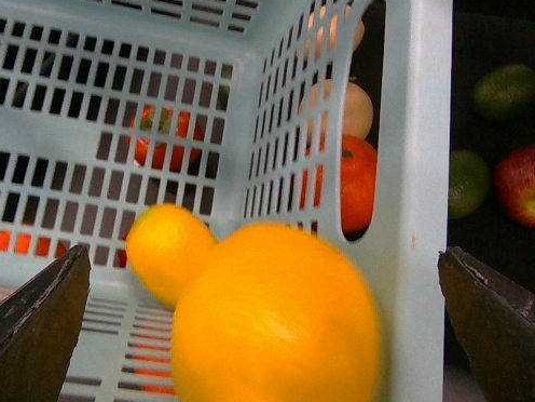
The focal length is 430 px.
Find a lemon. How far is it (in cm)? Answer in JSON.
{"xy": [276, 327], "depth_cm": 12.9}
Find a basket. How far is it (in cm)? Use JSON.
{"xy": [39, 21], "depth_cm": 33.3}
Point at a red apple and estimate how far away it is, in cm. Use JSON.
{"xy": [533, 176], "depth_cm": 42.1}
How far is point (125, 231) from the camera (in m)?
0.329
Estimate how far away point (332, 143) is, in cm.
21.4
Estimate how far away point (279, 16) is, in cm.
30.9
